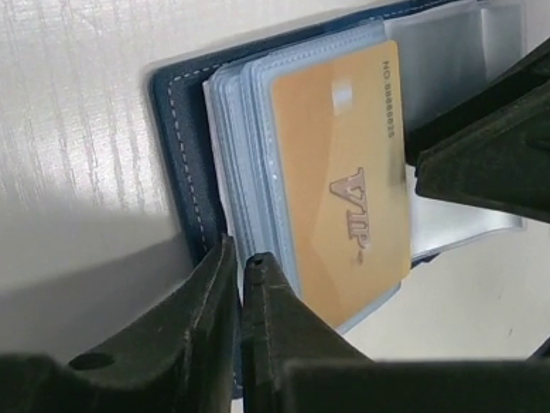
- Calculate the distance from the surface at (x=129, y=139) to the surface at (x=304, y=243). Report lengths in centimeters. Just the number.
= 5.9
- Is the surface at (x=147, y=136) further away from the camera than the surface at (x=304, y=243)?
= no
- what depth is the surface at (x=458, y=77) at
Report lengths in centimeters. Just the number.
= 21.3
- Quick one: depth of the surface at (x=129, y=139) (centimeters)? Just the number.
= 13.2
